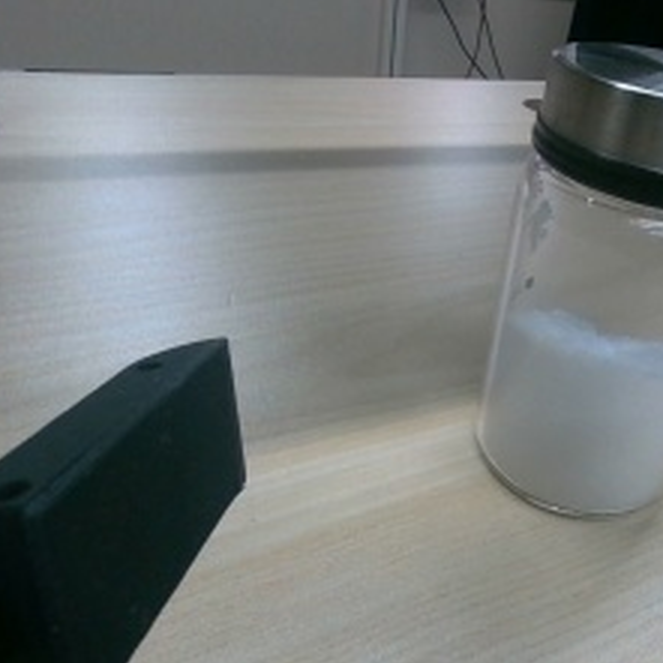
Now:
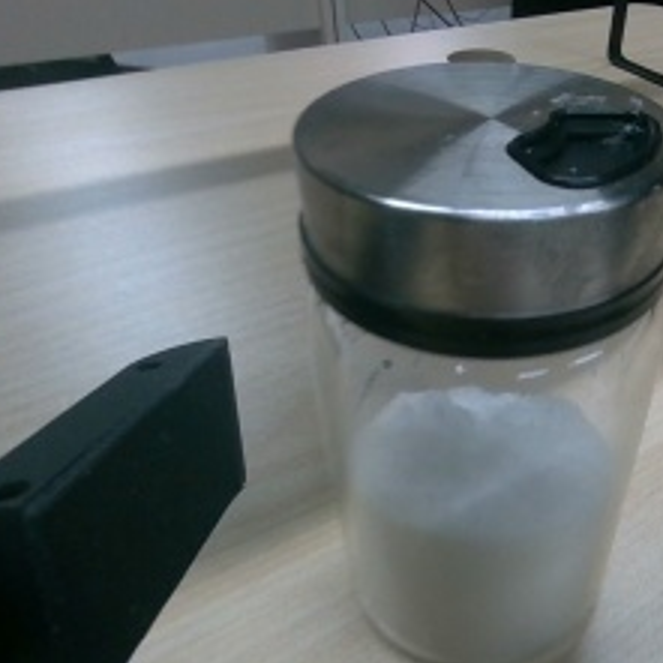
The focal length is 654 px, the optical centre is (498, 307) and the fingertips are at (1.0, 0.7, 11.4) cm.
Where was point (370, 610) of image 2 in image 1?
[495, 464]
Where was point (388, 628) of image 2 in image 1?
[510, 478]
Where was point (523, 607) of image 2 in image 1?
[630, 456]
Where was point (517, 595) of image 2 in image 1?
[629, 440]
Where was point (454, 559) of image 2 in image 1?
[591, 391]
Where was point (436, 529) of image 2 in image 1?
[587, 361]
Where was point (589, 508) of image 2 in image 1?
out of view
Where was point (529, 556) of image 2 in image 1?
[643, 414]
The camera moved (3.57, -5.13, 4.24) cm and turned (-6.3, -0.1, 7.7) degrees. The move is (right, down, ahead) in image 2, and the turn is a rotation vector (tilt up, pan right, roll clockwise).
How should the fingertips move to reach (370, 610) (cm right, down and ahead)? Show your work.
Same point in image 1: (495, 464)
Lens distortion: small
Corrected for the turn = (495, 464) rotated by (6.3, 0.1, -7.7) degrees = (512, 389)
Parallax in y = 389 − 610 = -221 px
Pixels from centre = 389 − 307 = 82 px
Depth = (focal length × move down − pixels from centre × move ahead) / parallax = (654 × (-5.13) − 82 × 4.24) / (-221) = (-3355.02 − 347.68) / (-221) = -3702.7 / (-221) = 16.8 cm
Right of the camera = (x − centre x) × depth / focal length = (370 − 498) × 16.8 / 654 = -3.3 cm
Down from the camera = (y − centre y) × depth / focal length = (610 − 307) × 16.8 / 654 = 7.8 cm
From the fingertips = (right, down, depth) − fingertips = (-3.3, 7.8, 16.8) − (1.0, 0.7, 11.4) = (-4.3, 7.1, 5.4) cm
Between the fingers? no
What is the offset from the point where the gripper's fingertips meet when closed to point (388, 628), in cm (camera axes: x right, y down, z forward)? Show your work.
Same point in image 1: (510, 478)
Lens distortion: small
Corrected for the turn = (510, 478) rotated by (6.3, 0.1, -7.7) degrees = (528, 400)
Parallax in y = 400 − 628 = -228 px
Pixels from centre = 400 − 307 = 93 px
Depth = (focal length × move down − pixels from centre × move ahead) / parallax = (654 × (-5.13) − 93 × 4.24) / (-228) = (-3355.02 − 394.32) / (-228) = -3749.34 / (-228) = 16.4 cm
Right of the camera = (x − centre x) × depth / focal length = (388 − 498) × 16.4 / 654 = -2.8 cm
Down from the camera = (y − centre y) × depth / focal length = (628 − 307) × 16.4 / 654 = 8.0 cm
From the fingertips = (right, down, depth) − fingertips = (-2.8, 8.0, 16.4) − (1.0, 0.7, 11.4) = (-3.8, 7.3, 5.0) cm
Between the fingers? no
